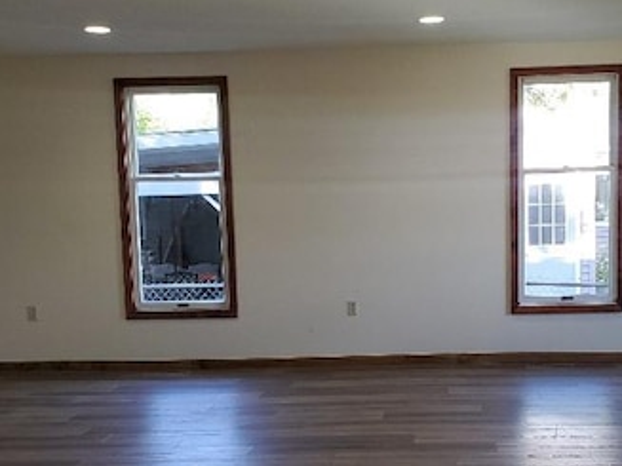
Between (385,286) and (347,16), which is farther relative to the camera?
(385,286)

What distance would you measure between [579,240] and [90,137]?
12.9 feet

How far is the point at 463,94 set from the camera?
6.22m

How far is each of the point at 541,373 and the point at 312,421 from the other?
6.53 ft

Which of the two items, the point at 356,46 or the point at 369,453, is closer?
the point at 369,453

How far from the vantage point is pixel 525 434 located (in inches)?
163

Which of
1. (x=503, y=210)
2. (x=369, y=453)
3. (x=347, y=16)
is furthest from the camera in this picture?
(x=503, y=210)

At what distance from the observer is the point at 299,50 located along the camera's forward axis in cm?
637

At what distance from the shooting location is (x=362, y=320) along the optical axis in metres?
6.37

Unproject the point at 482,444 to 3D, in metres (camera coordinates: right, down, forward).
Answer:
(0.88, 1.09, 4.02)

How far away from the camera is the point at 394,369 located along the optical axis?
20.0 feet

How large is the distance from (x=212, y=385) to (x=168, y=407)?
0.67 metres

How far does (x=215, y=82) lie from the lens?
6501 mm

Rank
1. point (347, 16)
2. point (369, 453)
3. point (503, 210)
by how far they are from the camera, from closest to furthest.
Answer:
point (369, 453) < point (347, 16) < point (503, 210)

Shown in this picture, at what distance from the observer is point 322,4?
4944 millimetres

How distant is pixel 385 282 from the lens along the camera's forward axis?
634 cm

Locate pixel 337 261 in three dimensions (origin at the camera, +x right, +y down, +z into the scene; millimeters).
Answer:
(219, 230, 6406)

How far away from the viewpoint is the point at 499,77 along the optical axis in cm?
618

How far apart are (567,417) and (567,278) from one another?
1.97m

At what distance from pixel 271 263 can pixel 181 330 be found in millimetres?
906

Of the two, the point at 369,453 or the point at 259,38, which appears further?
the point at 259,38

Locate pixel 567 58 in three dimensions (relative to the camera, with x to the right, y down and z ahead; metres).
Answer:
(1.96, -1.33, 6.07)

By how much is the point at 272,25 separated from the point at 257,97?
1.01 meters
